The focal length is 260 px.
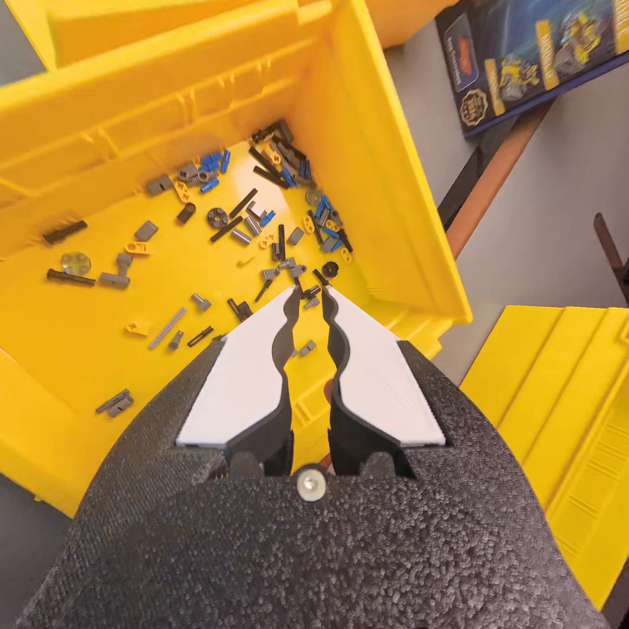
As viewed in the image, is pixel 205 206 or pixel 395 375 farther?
pixel 205 206

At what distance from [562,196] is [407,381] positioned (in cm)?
35.0

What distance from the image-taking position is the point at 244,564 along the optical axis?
4.2 cm

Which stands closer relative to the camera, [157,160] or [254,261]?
[157,160]

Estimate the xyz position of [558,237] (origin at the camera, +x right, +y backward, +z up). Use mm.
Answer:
(273, -296, 87)

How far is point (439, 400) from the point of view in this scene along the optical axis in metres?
0.073

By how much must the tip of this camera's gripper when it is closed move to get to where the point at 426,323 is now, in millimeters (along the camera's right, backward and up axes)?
(91, -63, -22)

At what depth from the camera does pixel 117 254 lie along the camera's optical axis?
18.8cm

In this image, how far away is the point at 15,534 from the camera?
195 mm

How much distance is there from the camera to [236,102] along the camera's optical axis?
16.0 cm

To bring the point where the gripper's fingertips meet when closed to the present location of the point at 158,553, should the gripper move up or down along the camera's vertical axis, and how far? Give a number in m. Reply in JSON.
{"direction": "down", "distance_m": 0.053}

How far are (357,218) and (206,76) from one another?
0.137 m

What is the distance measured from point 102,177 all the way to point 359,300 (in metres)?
0.219

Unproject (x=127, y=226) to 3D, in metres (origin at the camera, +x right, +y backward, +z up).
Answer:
(-0.133, -0.188, 0.063)

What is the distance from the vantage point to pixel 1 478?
18.6 centimetres

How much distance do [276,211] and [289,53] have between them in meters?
0.100

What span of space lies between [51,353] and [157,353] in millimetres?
63

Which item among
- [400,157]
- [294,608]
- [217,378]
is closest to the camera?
[294,608]

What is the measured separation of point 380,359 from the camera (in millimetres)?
87

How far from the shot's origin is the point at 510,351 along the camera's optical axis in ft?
0.805

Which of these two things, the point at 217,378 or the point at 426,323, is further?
the point at 426,323

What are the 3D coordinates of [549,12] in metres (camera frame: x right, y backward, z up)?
(0.175, -0.196, 0.225)

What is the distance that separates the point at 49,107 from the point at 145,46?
43mm

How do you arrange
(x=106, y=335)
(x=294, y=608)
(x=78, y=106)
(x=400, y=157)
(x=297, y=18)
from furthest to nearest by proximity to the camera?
(x=106, y=335) → (x=400, y=157) → (x=297, y=18) → (x=78, y=106) → (x=294, y=608)

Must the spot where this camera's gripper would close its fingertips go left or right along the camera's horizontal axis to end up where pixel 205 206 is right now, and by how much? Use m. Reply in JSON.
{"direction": "left", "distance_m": 0.085}

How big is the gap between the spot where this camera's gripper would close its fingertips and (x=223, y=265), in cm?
10.1

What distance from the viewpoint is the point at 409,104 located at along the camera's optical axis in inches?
10.45
